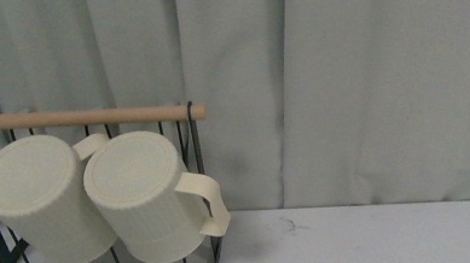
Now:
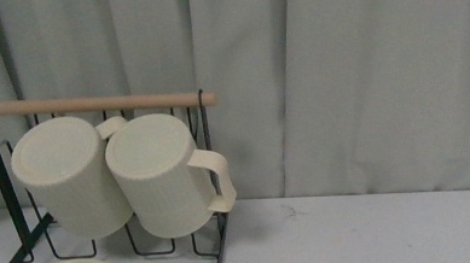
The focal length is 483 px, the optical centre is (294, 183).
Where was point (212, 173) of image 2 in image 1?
[202, 198]
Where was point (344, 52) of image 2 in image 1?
[349, 57]
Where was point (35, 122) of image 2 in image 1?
[11, 137]
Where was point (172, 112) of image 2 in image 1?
[159, 127]
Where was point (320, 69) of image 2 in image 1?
[322, 76]
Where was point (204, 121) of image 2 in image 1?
[195, 135]
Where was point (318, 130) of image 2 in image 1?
[319, 140]
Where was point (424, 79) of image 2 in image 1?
[435, 85]
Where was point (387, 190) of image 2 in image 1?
[393, 200]
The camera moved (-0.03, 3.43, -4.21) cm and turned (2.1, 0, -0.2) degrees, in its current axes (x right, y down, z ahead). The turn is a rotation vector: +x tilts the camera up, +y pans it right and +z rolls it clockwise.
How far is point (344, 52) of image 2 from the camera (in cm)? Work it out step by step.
Same point in image 1: (349, 57)
Lens distortion: small
Without the rotation = (349, 57) rotated by (-2.1, 0, 0.2) degrees = (349, 76)
Shift in y = 76 - 52 = 24 px
Pixels from centre = 76 - 183 = -107 px
Depth = (focal length * move down - pixels from centre * move ahead) / shift = (483 * 3.43 - (-107) * (-4.21)) / 24 = (1656.69 - 450.47) / 24 = 1206.22 / 24 = 50.3 cm
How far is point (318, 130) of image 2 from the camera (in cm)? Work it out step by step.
Same point in image 1: (319, 140)
Lens distortion: small
Without the rotation = (319, 140) rotated by (-2.1, 0, 0.2) degrees = (319, 158)
Shift in y = 158 - 130 = 28 px
Pixels from centre = 158 - 183 = -25 px
Depth = (focal length * move down - pixels from centre * move ahead) / shift = (483 * 3.43 - (-25) * (-4.21)) / 28 = (1656.69 - 105.25) / 28 = 1551.44 / 28 = 55.4 cm
